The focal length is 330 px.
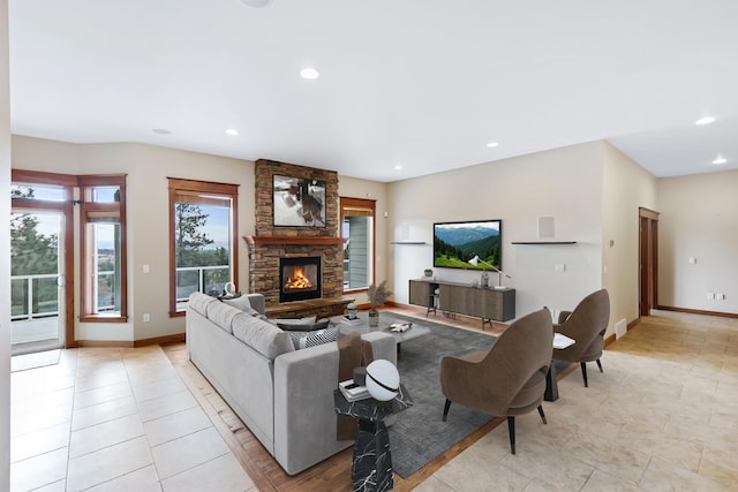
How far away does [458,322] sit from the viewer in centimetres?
613

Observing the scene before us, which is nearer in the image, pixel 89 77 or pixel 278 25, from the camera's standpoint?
pixel 278 25

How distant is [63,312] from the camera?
4625 mm

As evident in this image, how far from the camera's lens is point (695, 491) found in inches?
79.7

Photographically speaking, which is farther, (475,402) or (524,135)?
(524,135)

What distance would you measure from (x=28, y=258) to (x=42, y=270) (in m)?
0.21

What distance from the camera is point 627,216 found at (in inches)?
213

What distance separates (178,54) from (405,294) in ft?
19.8

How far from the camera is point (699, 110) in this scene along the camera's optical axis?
354cm

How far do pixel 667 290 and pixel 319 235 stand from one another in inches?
291

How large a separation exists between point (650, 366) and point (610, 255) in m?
1.54

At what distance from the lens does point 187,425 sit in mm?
2729

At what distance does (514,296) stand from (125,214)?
6072 millimetres

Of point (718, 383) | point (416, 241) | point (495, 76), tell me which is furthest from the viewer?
point (416, 241)

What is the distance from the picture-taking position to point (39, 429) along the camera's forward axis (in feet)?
8.78

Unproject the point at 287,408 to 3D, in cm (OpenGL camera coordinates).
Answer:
(-50, -100, -207)

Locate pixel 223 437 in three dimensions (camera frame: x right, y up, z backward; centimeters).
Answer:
(-112, -147, -257)

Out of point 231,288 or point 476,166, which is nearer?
point 231,288

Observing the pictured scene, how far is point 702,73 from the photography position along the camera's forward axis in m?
2.79

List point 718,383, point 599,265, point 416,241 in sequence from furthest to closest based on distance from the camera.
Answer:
point 416,241, point 599,265, point 718,383

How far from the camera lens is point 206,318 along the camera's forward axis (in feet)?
11.5

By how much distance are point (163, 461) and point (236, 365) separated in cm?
75

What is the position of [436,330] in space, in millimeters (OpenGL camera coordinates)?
(1116, -1393, -5535)
